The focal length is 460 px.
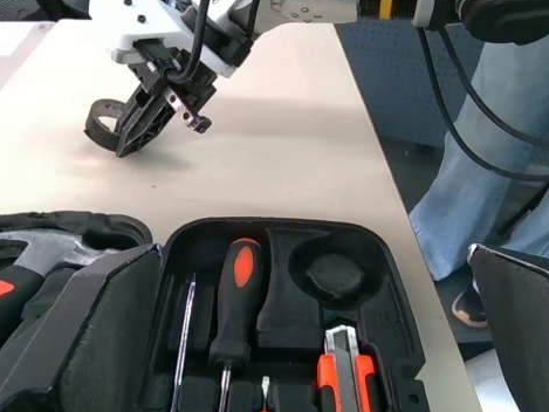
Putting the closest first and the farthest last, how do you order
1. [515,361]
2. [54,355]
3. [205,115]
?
1. [54,355]
2. [515,361]
3. [205,115]

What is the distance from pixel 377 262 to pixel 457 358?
7.1cm

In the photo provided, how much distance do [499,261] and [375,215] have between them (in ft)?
0.87

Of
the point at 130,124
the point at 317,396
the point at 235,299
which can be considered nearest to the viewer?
the point at 317,396

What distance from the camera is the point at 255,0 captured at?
29.5 cm

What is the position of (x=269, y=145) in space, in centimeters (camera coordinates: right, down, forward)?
(-0.4, -5.5, 43.0)

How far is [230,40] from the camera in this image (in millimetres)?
325

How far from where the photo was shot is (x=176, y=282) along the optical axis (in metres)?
0.27

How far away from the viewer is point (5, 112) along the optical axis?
1.507 ft

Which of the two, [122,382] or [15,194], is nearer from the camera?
[122,382]

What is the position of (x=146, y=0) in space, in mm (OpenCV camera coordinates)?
(-85, -136, 316)

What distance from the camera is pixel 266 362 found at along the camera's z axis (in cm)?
24.1

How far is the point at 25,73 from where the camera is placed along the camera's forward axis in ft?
1.73

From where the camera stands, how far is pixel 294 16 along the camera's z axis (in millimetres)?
316

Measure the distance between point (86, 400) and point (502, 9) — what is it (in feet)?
0.99

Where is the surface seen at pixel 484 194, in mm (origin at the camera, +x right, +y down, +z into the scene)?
(432, -23, 949)

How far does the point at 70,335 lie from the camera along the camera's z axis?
2.51 inches

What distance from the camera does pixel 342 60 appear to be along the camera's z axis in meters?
0.58

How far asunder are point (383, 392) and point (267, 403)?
0.06m

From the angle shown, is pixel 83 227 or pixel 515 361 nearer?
pixel 515 361

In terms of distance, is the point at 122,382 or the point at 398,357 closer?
the point at 122,382

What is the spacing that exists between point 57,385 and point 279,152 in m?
0.37

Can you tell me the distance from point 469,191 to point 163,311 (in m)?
0.85
